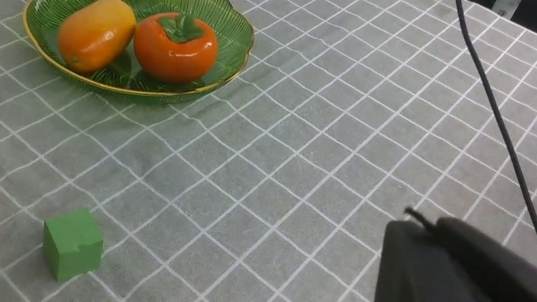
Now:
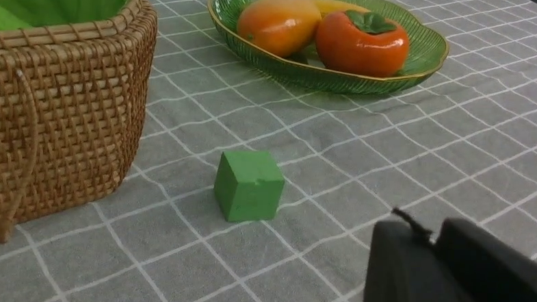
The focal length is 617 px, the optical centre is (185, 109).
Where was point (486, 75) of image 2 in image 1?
[291, 49]
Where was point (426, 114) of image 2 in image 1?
[236, 110]
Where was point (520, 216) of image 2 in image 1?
[307, 210]
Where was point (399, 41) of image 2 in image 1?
[208, 44]
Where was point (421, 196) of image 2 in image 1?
[227, 208]
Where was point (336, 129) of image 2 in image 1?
[155, 147]
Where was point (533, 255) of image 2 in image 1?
[314, 251]
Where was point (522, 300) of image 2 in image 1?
on the gripper
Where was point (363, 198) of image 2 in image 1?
[178, 224]
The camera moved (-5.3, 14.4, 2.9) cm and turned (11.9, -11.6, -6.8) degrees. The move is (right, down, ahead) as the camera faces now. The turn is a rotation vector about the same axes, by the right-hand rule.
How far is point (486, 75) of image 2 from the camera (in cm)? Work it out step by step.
In image 1: (291, 49)
Lens distortion: small
Without the rotation = (291, 49) rotated by (-11.9, 11.6, 6.8) degrees = (426, 200)
Parallax in y = 200 − 75 = 125 px
Pixels from centre = 200 − 109 = 91 px
Depth = (focal length × move down − pixels from centre × move ahead) ÷ parallax = (617 × 14.4 − 91 × 2.9) ÷ 125 = (8884.8 − 263.9) ÷ 125 = 8620.9 ÷ 125 = 69.0 cm
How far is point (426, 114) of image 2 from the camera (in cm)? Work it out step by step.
In image 1: (236, 110)
Lens distortion: small
Without the rotation = (236, 110) rotated by (-11.9, 11.6, 6.8) degrees = (360, 257)
Parallax in y = 257 − 114 = 143 px
Pixels from centre = 257 − 109 = 148 px
Depth = (focal length × move down − pixels from centre × move ahead) ÷ parallax = (617 × 14.4 − 148 × 2.9) ÷ 143 = (8884.8 − 429.2) ÷ 143 = 8455.6 ÷ 143 = 59.1 cm
